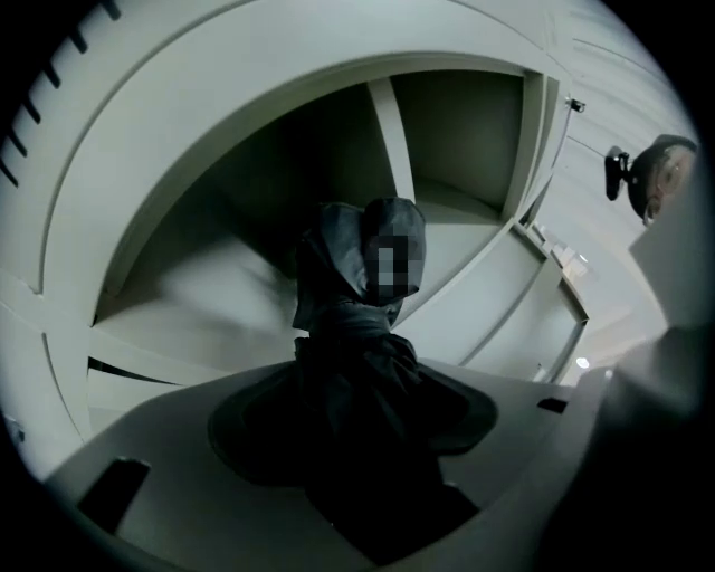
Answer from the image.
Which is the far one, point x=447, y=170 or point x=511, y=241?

point x=447, y=170

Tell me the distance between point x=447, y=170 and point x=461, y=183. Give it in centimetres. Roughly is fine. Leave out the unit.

4

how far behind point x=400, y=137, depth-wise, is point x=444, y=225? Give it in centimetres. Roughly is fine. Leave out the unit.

20

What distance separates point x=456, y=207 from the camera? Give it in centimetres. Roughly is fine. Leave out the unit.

31

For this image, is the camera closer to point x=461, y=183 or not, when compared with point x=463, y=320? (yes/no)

No.

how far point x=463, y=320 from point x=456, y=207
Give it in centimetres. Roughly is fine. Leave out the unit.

24

